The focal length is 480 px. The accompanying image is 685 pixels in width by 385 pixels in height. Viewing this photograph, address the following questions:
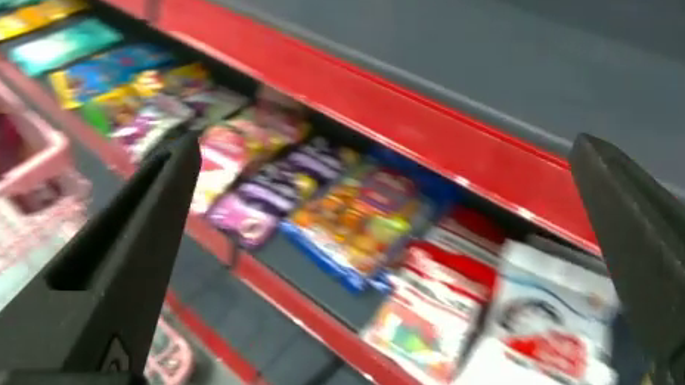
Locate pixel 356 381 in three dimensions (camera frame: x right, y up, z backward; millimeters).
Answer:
(30, -372, -983)

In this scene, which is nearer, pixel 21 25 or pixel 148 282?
pixel 148 282

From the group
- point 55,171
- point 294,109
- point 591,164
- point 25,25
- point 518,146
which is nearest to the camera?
point 591,164

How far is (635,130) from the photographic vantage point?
271mm

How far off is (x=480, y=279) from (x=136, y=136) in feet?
2.100

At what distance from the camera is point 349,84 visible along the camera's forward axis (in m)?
0.319

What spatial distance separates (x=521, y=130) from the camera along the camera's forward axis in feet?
0.872

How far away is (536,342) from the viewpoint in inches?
22.83

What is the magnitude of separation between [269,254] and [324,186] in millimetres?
142

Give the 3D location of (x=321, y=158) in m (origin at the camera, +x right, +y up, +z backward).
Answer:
(-0.034, 0.057, -0.823)

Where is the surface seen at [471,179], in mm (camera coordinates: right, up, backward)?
(76, 8, -282)

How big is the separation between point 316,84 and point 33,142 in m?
0.471

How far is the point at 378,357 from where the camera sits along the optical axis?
0.611 m

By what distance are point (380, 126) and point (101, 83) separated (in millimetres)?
869

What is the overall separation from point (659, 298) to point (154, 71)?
3.523 ft

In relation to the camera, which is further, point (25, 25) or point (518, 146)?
point (25, 25)

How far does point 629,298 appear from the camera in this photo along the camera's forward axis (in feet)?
0.336

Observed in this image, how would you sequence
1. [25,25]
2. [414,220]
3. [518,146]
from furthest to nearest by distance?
[25,25], [414,220], [518,146]

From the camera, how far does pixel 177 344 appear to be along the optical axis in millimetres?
1036

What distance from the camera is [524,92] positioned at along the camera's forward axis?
0.970ft

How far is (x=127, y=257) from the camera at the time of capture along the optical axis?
3.47 inches

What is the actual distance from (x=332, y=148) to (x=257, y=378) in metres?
0.508

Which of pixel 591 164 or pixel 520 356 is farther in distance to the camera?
pixel 520 356
